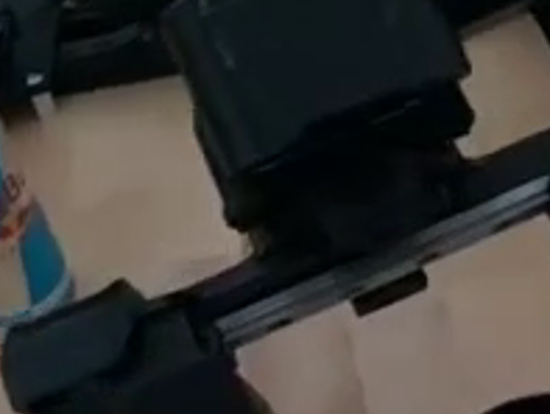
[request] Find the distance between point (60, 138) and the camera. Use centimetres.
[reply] approximately 56.3 cm
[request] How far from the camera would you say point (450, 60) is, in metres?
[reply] approximately 0.167 m
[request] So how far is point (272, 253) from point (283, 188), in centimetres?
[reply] approximately 1.8 cm
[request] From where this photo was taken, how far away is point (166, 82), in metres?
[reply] approximately 0.590 m
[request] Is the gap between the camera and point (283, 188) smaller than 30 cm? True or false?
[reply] true
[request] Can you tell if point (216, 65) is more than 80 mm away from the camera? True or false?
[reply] true
